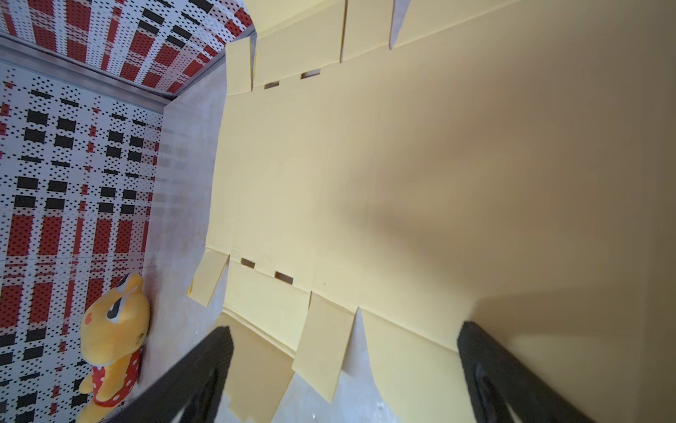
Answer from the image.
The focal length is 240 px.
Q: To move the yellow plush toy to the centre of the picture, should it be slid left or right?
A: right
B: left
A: A
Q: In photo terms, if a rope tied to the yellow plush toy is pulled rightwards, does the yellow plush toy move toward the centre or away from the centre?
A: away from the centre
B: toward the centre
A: B
